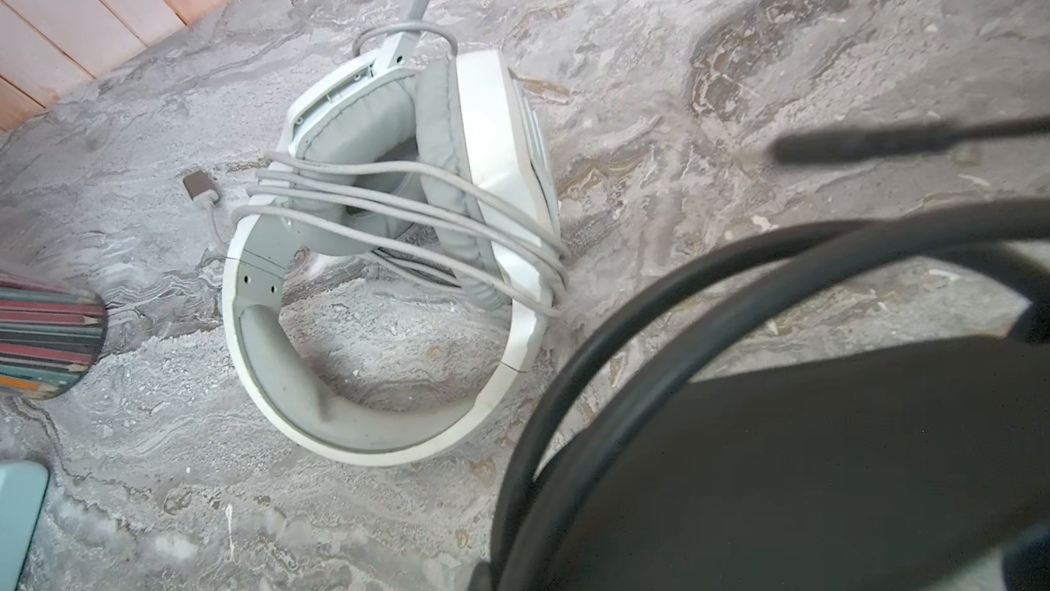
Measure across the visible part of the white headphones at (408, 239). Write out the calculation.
Actual size ≈ 19.1 cm
Endpoints: (258, 407), (529, 106)
Apparent size = √((529 − 258)² + (407 − 106)²) = 405 px
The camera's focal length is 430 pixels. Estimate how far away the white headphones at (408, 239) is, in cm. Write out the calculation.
Depth = focal length × actual size / apparent size = 430 × 19.1 / 405 = 20.3 cm
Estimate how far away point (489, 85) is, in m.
0.181
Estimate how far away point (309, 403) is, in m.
0.223
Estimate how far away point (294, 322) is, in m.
0.292
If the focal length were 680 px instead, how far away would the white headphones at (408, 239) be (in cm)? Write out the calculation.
Depth = focal length × actual size / apparent size = 680 × 19.1 / 405 = 32.1 cm
